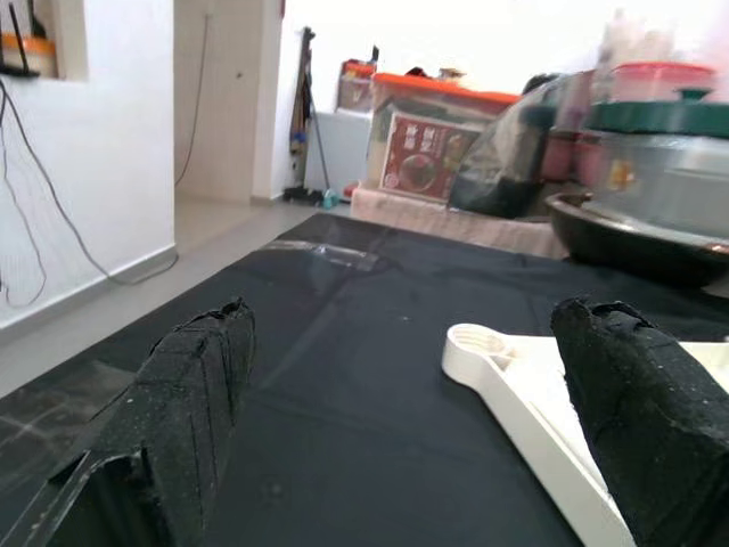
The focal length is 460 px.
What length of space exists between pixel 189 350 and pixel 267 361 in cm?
30.7

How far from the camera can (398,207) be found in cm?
112.7

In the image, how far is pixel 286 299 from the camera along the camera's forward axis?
0.490m

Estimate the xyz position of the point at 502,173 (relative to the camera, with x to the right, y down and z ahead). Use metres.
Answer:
(0.318, -0.221, 1.074)

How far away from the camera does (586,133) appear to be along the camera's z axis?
109.3cm

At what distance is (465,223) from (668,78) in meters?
0.546

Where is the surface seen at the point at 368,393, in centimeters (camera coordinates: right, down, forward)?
(0.2, 9.6, 35.7)

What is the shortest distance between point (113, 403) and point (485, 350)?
36.4 centimetres

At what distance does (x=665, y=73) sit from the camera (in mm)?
1029

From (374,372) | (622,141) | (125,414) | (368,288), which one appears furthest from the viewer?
(622,141)

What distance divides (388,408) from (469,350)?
3.43 inches

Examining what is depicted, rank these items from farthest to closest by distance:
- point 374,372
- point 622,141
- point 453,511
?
point 622,141 > point 374,372 > point 453,511

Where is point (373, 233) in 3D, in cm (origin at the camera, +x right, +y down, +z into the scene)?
(1.2, -6.1, 78.5)

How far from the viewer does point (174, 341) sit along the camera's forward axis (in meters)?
0.081

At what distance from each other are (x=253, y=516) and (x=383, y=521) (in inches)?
2.72

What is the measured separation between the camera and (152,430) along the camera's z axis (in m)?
0.061

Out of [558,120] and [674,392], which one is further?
[558,120]

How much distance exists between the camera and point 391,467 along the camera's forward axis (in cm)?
28.8

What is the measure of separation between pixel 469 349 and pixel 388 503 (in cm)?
15.5

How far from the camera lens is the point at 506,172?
107.5 cm

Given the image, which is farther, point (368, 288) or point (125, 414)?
point (368, 288)

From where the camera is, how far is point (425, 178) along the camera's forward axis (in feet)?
3.693

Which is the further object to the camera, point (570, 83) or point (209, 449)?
point (570, 83)
